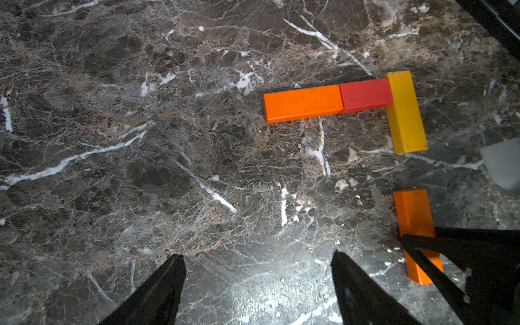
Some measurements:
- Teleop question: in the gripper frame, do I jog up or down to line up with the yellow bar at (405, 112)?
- For pointing at the yellow bar at (405, 112), the required vertical shift in the gripper's own frame is up.
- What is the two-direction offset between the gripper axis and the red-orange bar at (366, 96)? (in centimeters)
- To line the gripper up with the red-orange bar at (366, 96) in its own frame, it should move 12.9 centimeters to the right and 5.3 centimeters up.
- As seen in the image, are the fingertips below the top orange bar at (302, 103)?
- Yes.
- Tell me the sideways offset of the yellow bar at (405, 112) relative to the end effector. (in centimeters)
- 17.4 centimeters to the right or so.
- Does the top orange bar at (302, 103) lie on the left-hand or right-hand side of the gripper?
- right
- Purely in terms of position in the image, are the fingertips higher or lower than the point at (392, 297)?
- In the image, the fingertips appear higher than the point at (392, 297).
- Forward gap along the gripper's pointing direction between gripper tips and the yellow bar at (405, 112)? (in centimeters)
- 14.8 centimeters along the approach axis.
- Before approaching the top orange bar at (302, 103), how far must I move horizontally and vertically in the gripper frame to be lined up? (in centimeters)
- Move the gripper 5.3 centimeters to the right and 4.6 centimeters up.
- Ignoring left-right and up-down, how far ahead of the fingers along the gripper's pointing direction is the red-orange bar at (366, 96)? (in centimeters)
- I'd say 15.6 centimeters.
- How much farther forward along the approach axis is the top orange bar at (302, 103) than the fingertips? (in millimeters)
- Approx. 147 millimeters.
